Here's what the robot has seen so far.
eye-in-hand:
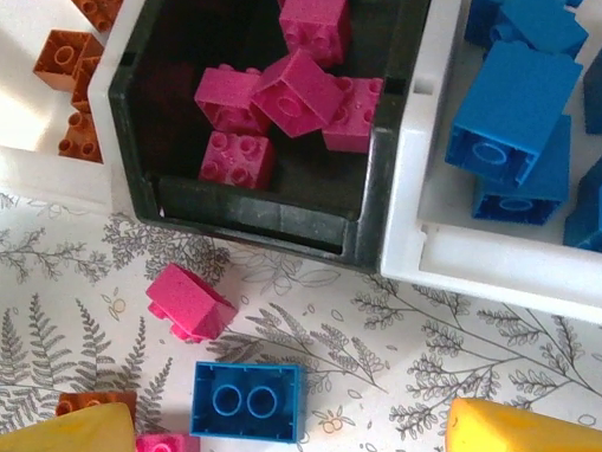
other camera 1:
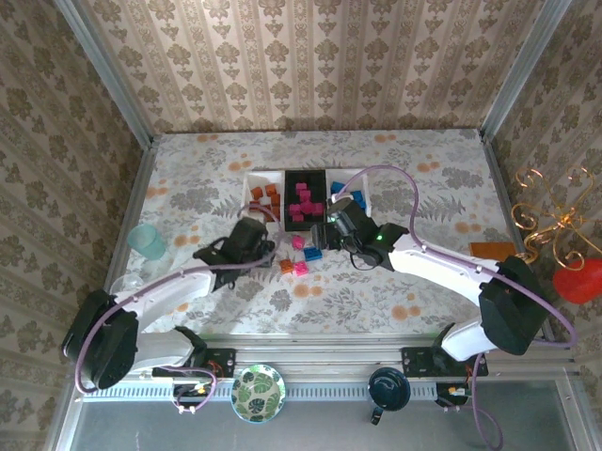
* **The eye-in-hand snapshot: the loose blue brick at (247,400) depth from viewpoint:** 203mm.
